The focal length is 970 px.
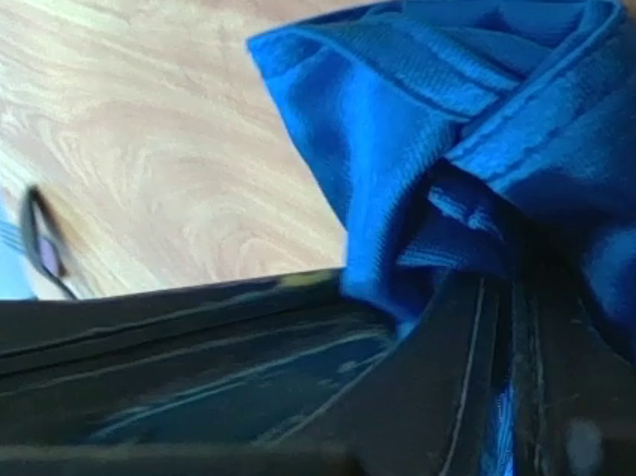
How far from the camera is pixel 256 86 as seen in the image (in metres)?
0.239

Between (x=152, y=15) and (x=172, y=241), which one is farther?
(x=172, y=241)

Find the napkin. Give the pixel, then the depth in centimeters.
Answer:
(615, 173), 11.2 centimeters

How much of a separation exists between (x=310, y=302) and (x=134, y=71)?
0.195m

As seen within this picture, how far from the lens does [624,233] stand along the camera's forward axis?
0.376ft

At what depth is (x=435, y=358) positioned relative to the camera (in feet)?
0.334

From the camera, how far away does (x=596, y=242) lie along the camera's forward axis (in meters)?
0.116

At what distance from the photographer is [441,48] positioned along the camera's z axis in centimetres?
13.0

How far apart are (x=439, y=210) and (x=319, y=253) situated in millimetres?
117

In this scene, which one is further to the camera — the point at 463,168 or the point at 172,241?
the point at 172,241

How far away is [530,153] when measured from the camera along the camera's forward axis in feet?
0.370

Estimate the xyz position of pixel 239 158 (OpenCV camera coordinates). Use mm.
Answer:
(-20, -22, 269)

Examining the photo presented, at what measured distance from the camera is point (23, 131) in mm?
531

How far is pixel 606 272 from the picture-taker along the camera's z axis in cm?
11.6

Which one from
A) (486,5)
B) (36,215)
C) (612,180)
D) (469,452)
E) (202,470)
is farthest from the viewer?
(36,215)

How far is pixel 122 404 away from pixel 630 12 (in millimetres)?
84

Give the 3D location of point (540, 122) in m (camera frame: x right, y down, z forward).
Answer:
(0.026, -0.014, 0.112)
